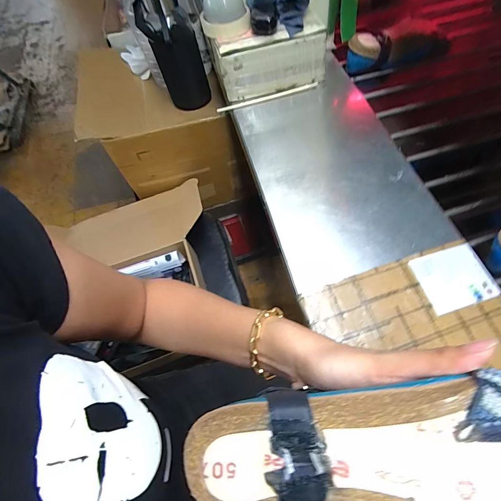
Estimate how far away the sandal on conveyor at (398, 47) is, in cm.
66.4
